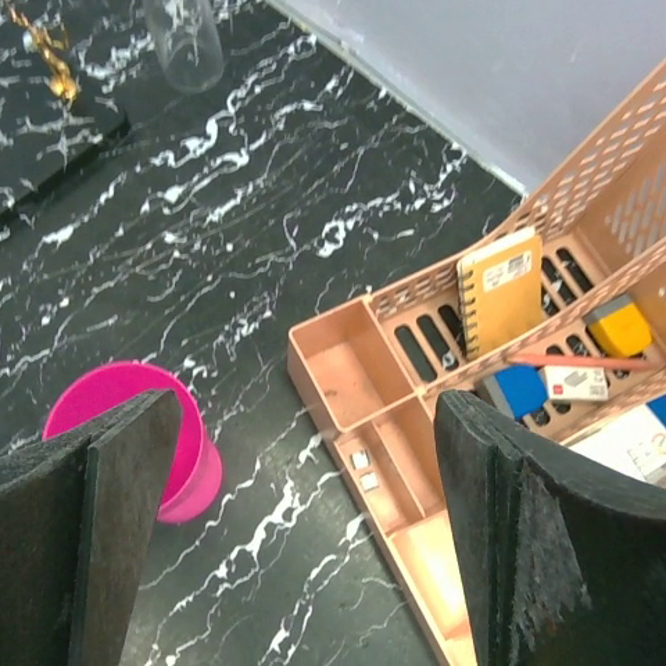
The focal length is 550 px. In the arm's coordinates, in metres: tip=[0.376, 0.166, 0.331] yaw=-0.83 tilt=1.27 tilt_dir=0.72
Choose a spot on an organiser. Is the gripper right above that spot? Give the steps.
Organiser: pixel (655, 214)
Going straight down, the gripper lands at: (284, 507)
Error right in the picture ≈ 0.299 m
Error up in the picture ≈ 0.220 m
Picture right, in the arm's axes = (cos(yaw), sin(yaw)) = (cos(-0.83), sin(-0.83)) = (0.675, -0.738)
Picture up, in the arm's axes = (-sin(yaw), cos(yaw)) = (0.738, 0.675)
Move = error right * picture right + error up * picture up = 0.299 * (0.675, -0.738) + 0.220 * (0.738, 0.675) = (0.364, -0.072) m
Target = tip + move = (0.376, 0.166) + (0.364, -0.072) = (0.740, 0.094) m
Length of the move = sqrt(0.364^2 + (-0.072)^2) = 0.371 m
Lined up (within 0.02 m)? 0.371 >= 0.02, so no
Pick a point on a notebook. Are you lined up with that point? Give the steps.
Notebook: pixel (498, 276)
Going straight down, the gripper lands at: (284, 507)
Error right in the picture ≈ 0.169 m
Error up in the picture ≈ 0.172 m
Picture right, in the arm's axes = (cos(yaw), sin(yaw)) = (cos(-0.83), sin(-0.83)) = (0.675, -0.738)
Picture up, in the arm's axes = (-sin(yaw), cos(yaw)) = (0.738, 0.675)
Move = error right * picture right + error up * picture up = 0.169 * (0.675, -0.738) + 0.172 * (0.738, 0.675) = (0.241, -0.009) m
Target = tip + move = (0.376, 0.166) + (0.241, -0.009) = (0.617, 0.157) m
Length of the move = sqrt(0.241^2 + (-0.009)^2) = 0.241 m
Lined up (within 0.02 m)? 0.241 >= 0.02, so no
